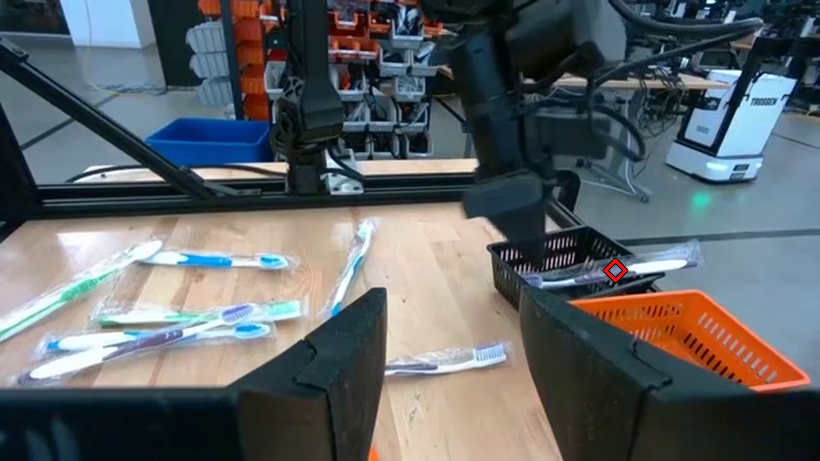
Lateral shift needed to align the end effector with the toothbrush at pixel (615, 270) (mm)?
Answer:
Right by 202 mm
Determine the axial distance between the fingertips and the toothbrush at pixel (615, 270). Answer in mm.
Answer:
295 mm
